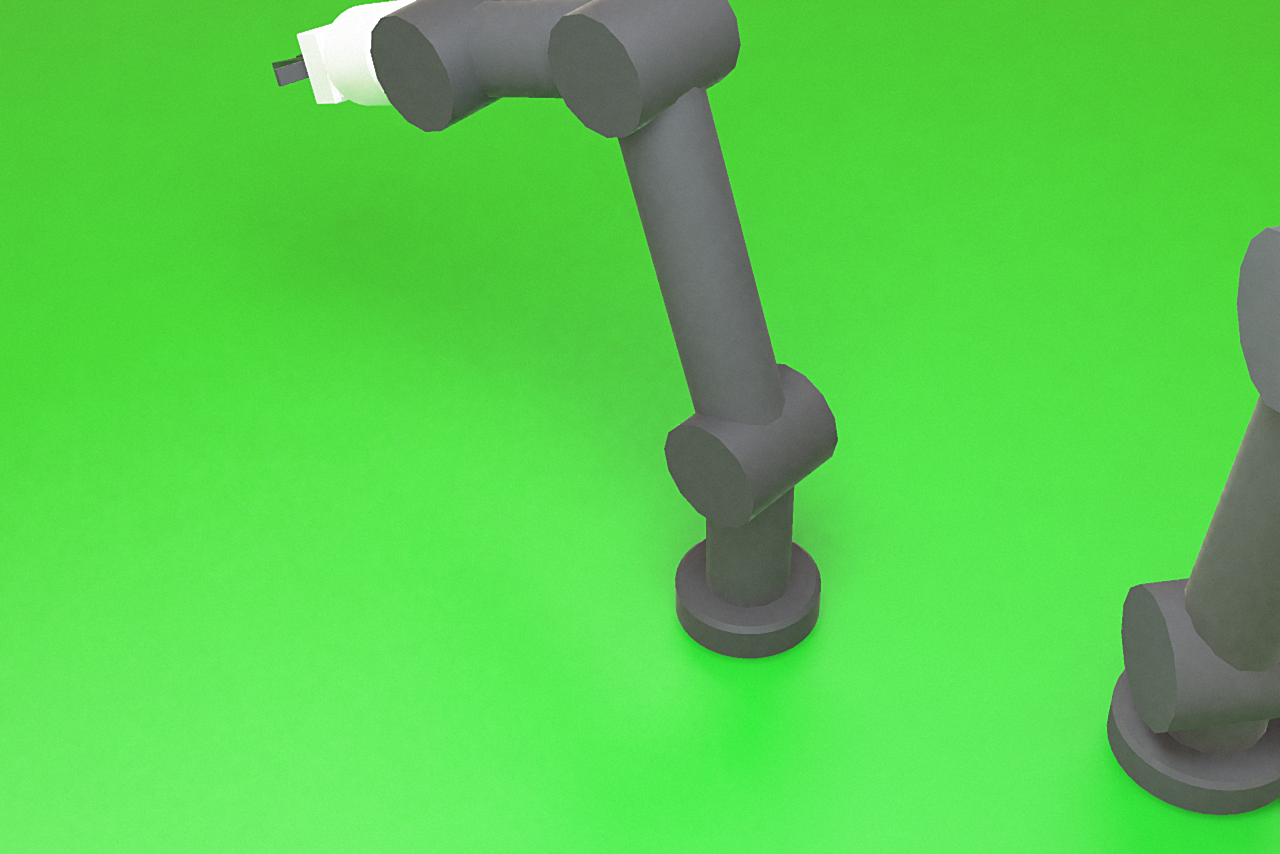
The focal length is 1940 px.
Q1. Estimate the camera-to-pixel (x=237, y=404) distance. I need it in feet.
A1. ~5.6 ft

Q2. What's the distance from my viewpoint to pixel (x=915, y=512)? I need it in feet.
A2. ~5.2 ft

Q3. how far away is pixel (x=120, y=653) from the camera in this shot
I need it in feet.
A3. ~4.9 ft

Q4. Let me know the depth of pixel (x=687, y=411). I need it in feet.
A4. ~5.5 ft

